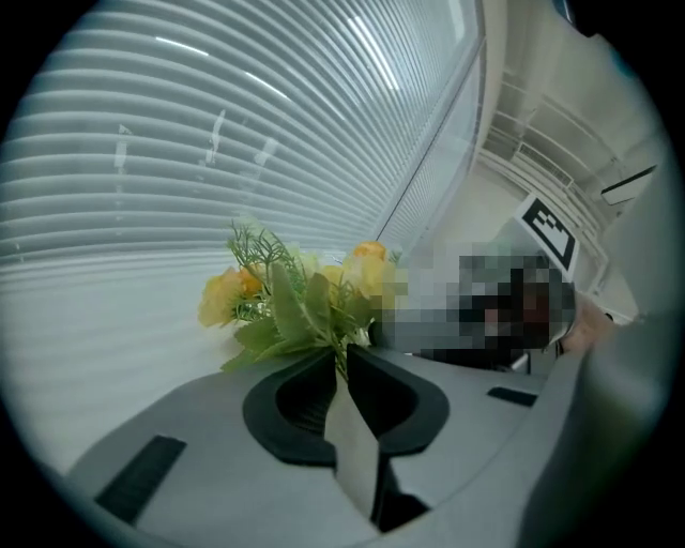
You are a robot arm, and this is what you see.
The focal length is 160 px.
Tell me the distance from the camera to the spot at 254,201.
A: 25.2cm B: 55.2cm
A
Let me know the depth of the spot at 436,208.
A: 68.1cm B: 120.9cm C: 38.3cm
B
What's the straight distance from the spot at 241,157 over to the spot at 412,203?
A: 78.8cm B: 40.4cm C: 300.4cm D: 153.9cm
A
Of the two, the spot at 326,140 and the spot at 412,203, which is closest to the camera?
A: the spot at 326,140 B: the spot at 412,203
A
How far is the spot at 241,157 from where the picture was taken?
A: 10.9cm B: 18.7cm
B
